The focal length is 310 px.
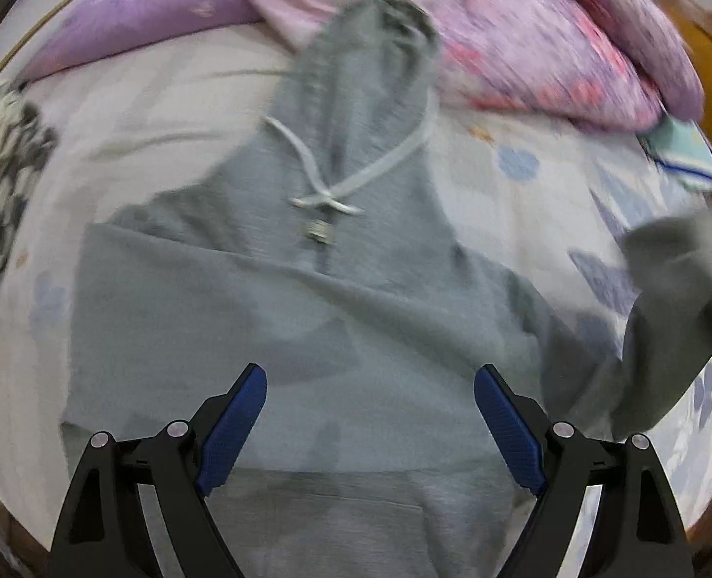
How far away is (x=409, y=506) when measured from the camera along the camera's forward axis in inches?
7.33

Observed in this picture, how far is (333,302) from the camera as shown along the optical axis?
0.231 metres

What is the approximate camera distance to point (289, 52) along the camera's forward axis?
30.9 centimetres

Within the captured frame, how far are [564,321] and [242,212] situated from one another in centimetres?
32.1

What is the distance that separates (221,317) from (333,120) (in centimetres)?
20.6

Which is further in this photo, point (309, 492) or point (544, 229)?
point (544, 229)

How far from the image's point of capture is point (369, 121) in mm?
251

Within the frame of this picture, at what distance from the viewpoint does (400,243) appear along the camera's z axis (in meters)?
0.249

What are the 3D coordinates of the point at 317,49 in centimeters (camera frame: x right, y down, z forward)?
(-5.2, -28.7, 27.6)

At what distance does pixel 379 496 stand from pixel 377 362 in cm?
10.6

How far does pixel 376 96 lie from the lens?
0.830 ft

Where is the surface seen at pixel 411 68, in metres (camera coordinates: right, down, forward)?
(0.054, -0.233, 0.254)

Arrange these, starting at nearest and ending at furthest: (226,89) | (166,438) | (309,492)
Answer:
(166,438) → (309,492) → (226,89)

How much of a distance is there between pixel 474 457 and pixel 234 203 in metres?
0.292

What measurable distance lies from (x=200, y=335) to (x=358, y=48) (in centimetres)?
32.5

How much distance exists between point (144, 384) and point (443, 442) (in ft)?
0.806

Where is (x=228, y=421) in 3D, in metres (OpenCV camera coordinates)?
(-0.039, 0.040, 0.080)

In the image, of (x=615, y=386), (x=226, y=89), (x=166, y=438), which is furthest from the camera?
(x=226, y=89)

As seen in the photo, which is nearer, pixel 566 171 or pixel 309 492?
pixel 309 492

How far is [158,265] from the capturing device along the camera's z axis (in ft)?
0.735

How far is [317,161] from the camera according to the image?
10.32 inches

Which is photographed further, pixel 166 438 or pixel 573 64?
pixel 573 64

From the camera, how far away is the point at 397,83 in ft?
0.834
